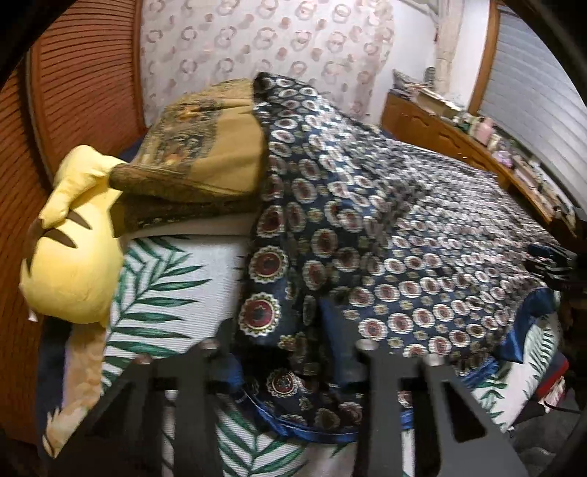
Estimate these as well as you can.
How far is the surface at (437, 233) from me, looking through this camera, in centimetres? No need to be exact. Its depth is about 20 centimetres.
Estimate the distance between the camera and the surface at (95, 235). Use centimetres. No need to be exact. It's about 29 centimetres away.
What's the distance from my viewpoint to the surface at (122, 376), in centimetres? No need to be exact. Roughly 6 centimetres.
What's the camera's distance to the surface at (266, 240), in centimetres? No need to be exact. That's 11 centimetres.
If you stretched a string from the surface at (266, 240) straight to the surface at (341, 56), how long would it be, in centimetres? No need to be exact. About 221 centimetres.
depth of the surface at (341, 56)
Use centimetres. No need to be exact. It's 145 centimetres away.
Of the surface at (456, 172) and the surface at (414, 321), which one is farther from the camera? The farther one is the surface at (456, 172).
